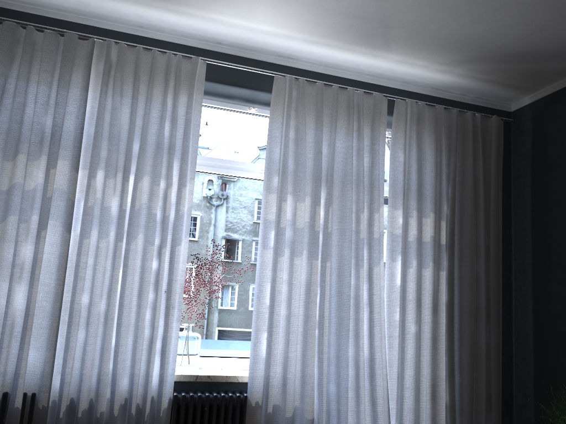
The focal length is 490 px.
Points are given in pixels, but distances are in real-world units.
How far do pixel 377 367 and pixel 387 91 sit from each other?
199 centimetres

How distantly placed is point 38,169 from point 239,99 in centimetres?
144

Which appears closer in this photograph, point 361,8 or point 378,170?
point 361,8

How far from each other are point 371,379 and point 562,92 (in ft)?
8.02

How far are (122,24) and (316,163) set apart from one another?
5.02 ft

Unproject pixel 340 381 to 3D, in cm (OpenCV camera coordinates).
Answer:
(35, 100, 303)

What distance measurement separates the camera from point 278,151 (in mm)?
3166

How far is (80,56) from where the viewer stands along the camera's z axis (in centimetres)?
291

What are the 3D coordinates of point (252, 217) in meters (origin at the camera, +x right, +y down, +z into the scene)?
(-0.22, -0.01, 3.46)

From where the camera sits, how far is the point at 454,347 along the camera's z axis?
130 inches

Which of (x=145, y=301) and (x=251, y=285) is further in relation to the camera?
(x=251, y=285)

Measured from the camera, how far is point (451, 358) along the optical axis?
3.28 metres

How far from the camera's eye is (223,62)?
123 inches

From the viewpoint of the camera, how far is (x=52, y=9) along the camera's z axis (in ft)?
9.89

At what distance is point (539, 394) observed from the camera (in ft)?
11.2

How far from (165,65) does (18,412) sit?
210cm

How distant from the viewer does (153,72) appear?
116 inches

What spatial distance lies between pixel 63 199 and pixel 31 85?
27.0 inches

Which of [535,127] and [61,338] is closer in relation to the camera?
[61,338]

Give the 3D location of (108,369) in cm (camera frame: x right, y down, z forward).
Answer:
(-95, 81, 266)

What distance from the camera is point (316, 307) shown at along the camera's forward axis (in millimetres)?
3051

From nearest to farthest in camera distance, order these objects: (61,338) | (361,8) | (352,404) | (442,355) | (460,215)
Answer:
1. (61,338)
2. (361,8)
3. (352,404)
4. (442,355)
5. (460,215)

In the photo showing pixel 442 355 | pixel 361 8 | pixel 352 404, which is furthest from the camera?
pixel 442 355
